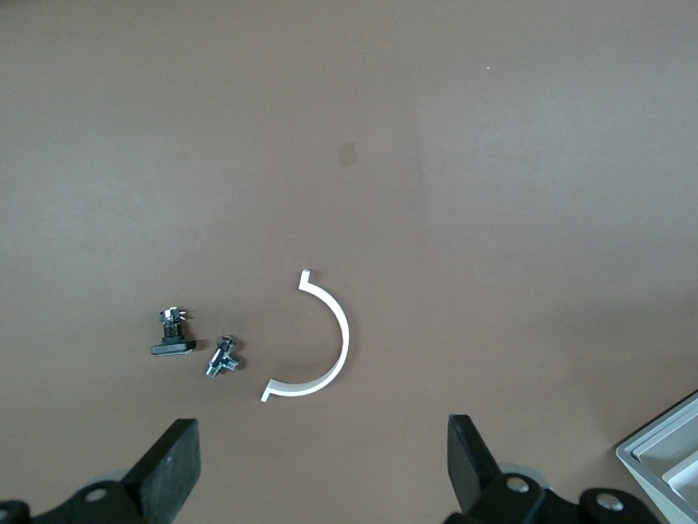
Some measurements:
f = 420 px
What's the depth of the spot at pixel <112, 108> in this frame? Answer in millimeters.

approx. 575mm

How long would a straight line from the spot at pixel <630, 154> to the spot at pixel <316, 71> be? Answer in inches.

approx. 17.0in

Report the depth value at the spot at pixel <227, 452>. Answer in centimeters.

approx. 62.6cm

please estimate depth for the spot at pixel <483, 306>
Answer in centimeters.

approx. 58.8cm

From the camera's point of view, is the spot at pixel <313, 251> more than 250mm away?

yes

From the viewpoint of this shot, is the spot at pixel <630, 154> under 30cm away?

no

